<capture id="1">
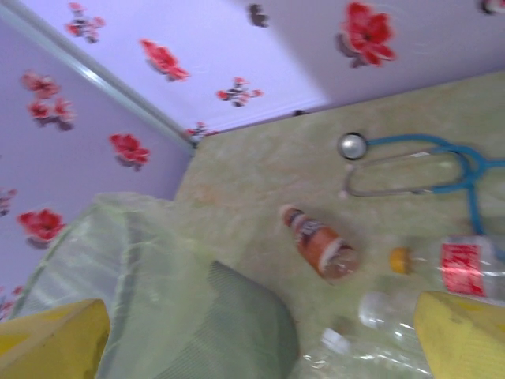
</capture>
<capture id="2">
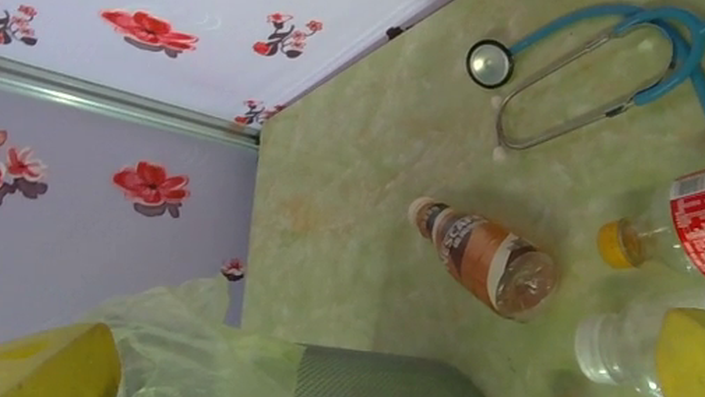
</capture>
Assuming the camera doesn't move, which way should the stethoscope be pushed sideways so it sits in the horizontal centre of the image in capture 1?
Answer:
Left.
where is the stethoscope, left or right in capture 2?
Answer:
Right.
